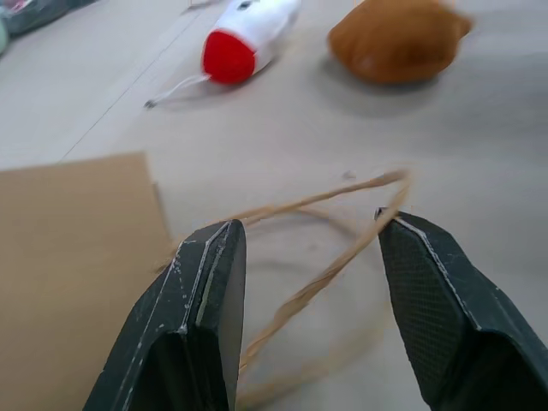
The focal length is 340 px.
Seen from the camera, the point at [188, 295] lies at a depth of 6.2 centimetres.
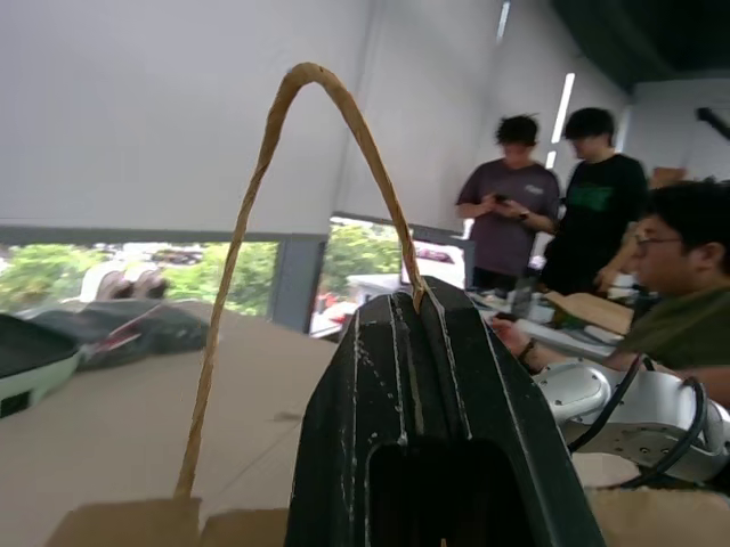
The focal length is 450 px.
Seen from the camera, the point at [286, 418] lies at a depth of 49.0 centimetres.
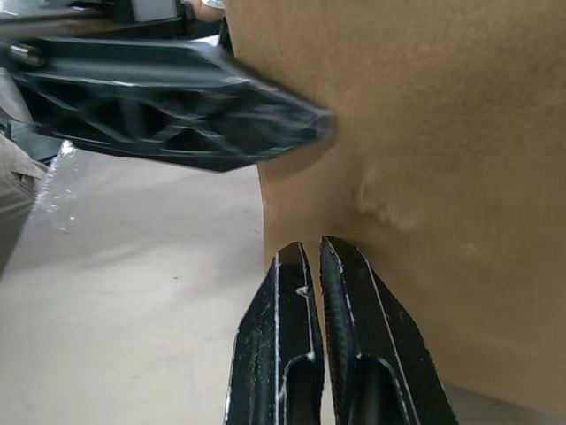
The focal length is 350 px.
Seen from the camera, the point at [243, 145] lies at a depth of 8.7 centimetres.
